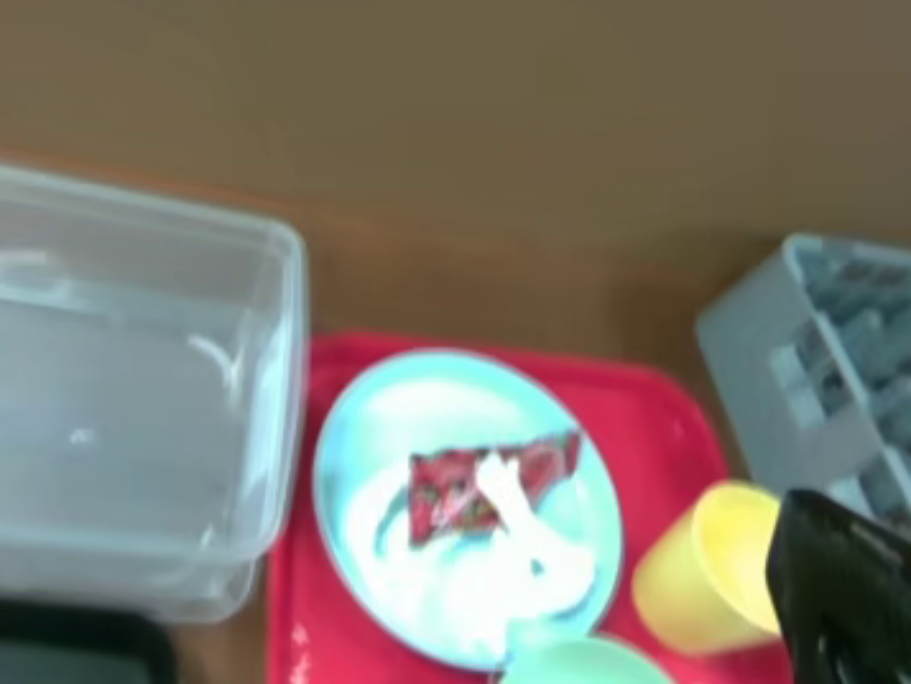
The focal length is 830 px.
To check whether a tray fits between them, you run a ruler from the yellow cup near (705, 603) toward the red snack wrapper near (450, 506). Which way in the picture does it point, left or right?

left

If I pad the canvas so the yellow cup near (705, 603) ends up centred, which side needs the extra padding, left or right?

right

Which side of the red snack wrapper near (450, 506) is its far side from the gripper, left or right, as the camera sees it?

right

